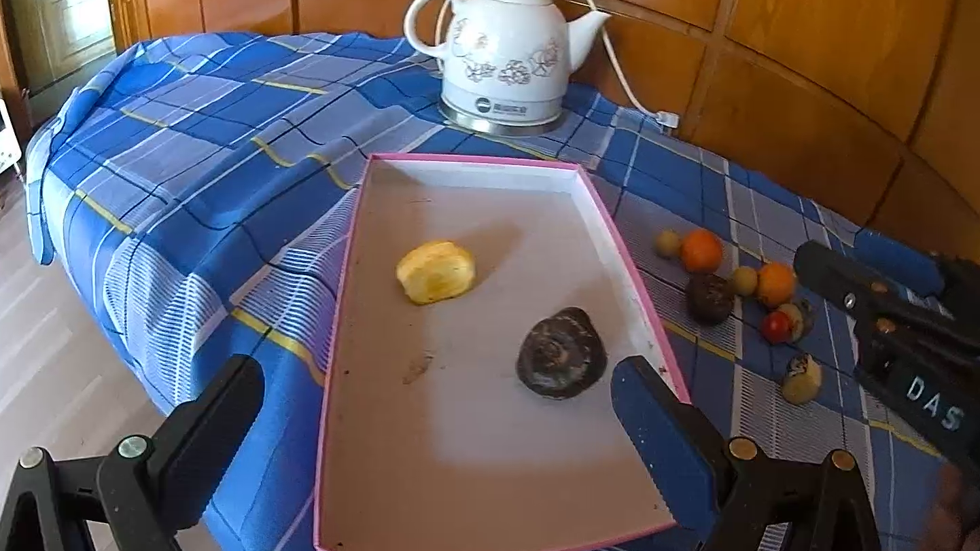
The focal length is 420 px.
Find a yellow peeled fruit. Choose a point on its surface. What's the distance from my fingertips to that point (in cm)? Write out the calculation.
Where the fingertips would meet: pixel (435, 344), depth: about 13.1 cm
Yellow peeled fruit: pixel (436, 272), depth: about 26.1 cm
Forward = object depth - fingertip depth = 26.1 - 13.1 = 13.0 cm
Right of the fingertips: about 0.0 cm
Down from the fingertips: about -1.2 cm
Distance = sqrt(forward^2 + right^2 + down^2) = sqrt(13.0^2 + 0.0^2 + (-1.2)^2) = 13.1 cm
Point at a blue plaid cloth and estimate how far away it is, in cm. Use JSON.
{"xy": [202, 168], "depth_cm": 37.7}
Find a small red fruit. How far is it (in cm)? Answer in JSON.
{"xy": [779, 326], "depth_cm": 24.4}
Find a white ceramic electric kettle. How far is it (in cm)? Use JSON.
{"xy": [504, 60], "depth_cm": 40.4}
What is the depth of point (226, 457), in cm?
7.8
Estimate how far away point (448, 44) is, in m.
0.442
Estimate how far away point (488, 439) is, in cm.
19.8
